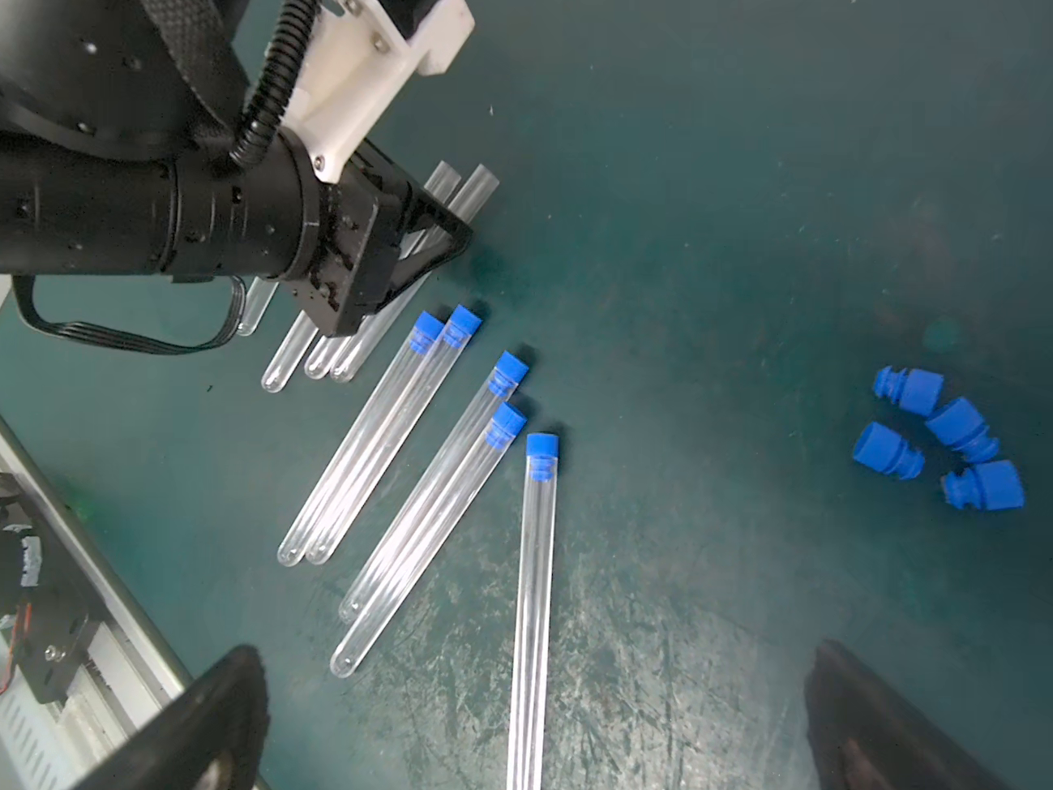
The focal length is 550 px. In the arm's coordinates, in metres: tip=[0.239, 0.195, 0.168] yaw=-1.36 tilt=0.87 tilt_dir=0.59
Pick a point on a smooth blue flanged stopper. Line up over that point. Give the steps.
Smooth blue flanged stopper: pixel (507, 422)
Spot straight below the gripper: (679, 614)
Offset right in the image ≈ -0.077 m
Offset up in the image ≈ 0.081 m
Image right, in the arm's axes = (cos(yaw), sin(yaw)) = (cos(-1.36), sin(-1.36)) = (0.209, -0.978)
Image up, in the arm's axes = (-sin(yaw), cos(yaw)) = (0.978, 0.209)
Move = offset right · image right + offset up · image up = -0.077 · (0.209, -0.978) + 0.081 · (0.978, 0.209) = (0.063, 0.092) m
New position = tip + move = (0.239, 0.195) + (0.063, 0.092) = (0.302, 0.287) m
Length of the move = √(0.063² + 0.092²) = 0.112 m
Lined up already (within 0.02 m)? 0.112 ≥ 0.02, so no
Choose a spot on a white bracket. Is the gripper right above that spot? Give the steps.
White bracket: pixel (361, 60)
Spot straight below the gripper: (679, 614)
Offset right in the image ≈ -0.080 m
Offset up in the image ≈ 0.184 m
Image right, in the arm's axes = (cos(yaw), sin(yaw)) = (cos(-1.36), sin(-1.36)) = (0.209, -0.978)
Image up, in the arm's axes = (-sin(yaw), cos(yaw)) = (0.978, 0.209)
Move = offset right · image right + offset up · image up = -0.080 · (0.209, -0.978) + 0.184 · (0.978, 0.209) = (0.163, 0.117) m
New position = tip + move = (0.239, 0.195) + (0.163, 0.117) = (0.402, 0.312) m
Length of the move = √(0.163² + 0.117²) = 0.201 m
Lined up (within 0.02 m)? 0.201 ≥ 0.02, so no
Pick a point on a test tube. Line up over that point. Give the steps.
Test tube: pixel (480, 462)
Spot straight below the gripper: (679, 614)
Offset right in the image ≈ -0.096 m
Offset up in the image ≈ 0.064 m
Image right, in the arm's axes = (cos(yaw), sin(yaw)) = (cos(-1.36), sin(-1.36)) = (0.209, -0.978)
Image up, in the arm's axes = (-sin(yaw), cos(yaw)) = (0.978, 0.209)
Move = offset right · image right + offset up · image up = -0.096 · (0.209, -0.978) + 0.064 · (0.978, 0.209) = (0.043, 0.107) m
New position = tip + move = (0.239, 0.195) + (0.043, 0.107) = (0.282, 0.302) m
Length of the move = √(0.043² + 0.107²) = 0.115 m
Lined up already (within 0.02 m)? 0.115 ≥ 0.02, so no
